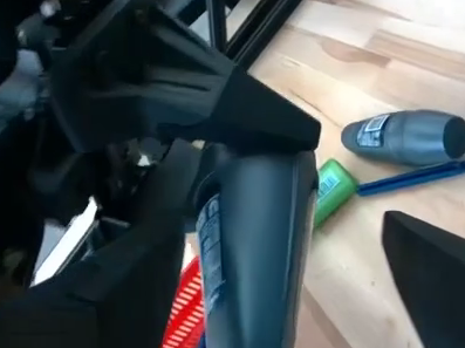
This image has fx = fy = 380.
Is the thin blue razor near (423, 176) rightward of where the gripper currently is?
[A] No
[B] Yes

B

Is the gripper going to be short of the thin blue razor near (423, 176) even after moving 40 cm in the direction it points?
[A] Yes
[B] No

B

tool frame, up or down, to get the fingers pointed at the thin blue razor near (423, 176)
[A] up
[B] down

B

